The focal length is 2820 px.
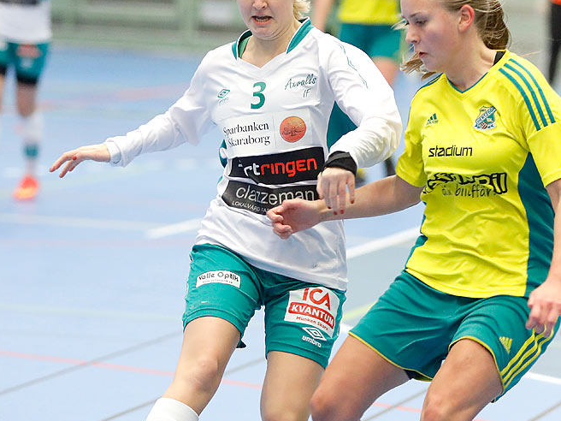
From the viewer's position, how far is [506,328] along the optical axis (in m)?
7.00

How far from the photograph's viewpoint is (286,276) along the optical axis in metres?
7.79

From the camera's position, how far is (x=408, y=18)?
7180 millimetres

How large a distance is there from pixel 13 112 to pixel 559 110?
69.2ft

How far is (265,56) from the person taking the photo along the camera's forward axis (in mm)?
7974

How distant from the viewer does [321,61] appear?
7877 millimetres

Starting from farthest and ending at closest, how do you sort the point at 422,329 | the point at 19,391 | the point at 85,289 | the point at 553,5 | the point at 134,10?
the point at 134,10 → the point at 553,5 → the point at 85,289 → the point at 19,391 → the point at 422,329

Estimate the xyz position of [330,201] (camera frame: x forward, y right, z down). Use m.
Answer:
(7.08, 0.13, -0.02)

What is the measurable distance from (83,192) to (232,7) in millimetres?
21042

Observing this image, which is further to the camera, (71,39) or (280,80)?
(71,39)

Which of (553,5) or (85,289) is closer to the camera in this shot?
(85,289)

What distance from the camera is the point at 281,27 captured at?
7.89m

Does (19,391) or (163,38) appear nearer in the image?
(19,391)

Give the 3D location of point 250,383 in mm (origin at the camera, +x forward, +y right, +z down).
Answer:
(11441, -120, 703)

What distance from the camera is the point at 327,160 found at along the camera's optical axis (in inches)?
290

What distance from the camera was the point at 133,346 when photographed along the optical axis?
40.5 ft

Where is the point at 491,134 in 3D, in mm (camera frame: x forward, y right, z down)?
(7145, 536, -193)

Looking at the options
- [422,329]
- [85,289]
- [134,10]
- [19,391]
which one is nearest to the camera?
[422,329]

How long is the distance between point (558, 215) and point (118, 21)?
3569 cm

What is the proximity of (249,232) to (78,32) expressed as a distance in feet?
116

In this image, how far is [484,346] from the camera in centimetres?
694

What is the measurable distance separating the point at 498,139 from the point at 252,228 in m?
0.93

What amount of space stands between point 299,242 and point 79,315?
18.7 ft
